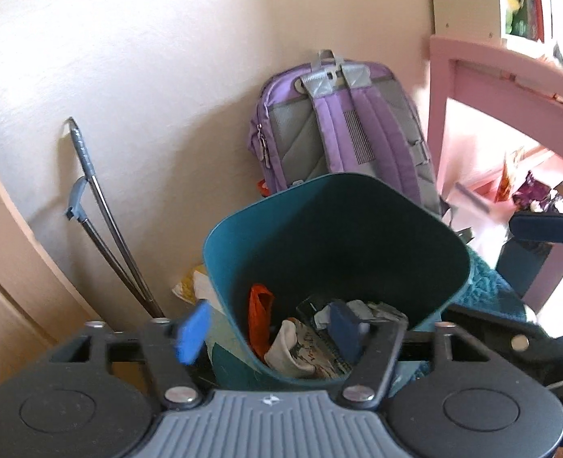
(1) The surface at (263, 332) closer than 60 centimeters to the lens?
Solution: Yes.
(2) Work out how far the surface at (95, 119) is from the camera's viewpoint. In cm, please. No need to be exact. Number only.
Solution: 43
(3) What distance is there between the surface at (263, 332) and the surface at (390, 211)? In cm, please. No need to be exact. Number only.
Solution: 22
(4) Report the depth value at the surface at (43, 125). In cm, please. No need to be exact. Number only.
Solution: 39
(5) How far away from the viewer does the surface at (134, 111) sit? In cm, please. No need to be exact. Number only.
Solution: 45
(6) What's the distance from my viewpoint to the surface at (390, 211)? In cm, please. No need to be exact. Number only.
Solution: 34
